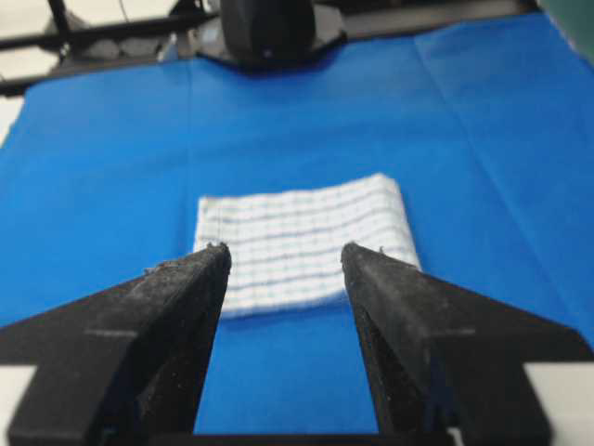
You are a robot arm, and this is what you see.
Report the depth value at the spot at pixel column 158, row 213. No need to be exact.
Somewhere near 56 cm.

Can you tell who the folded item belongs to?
No, I can't tell who owns it from a photo.

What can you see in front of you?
I can see a white cloth on a blue surface, two black gripper fingers, and a dark object at the far edge.

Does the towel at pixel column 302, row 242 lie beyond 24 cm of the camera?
Yes.

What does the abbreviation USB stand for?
Universal Serial Bus

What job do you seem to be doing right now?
Probably folding or picking up a cloth

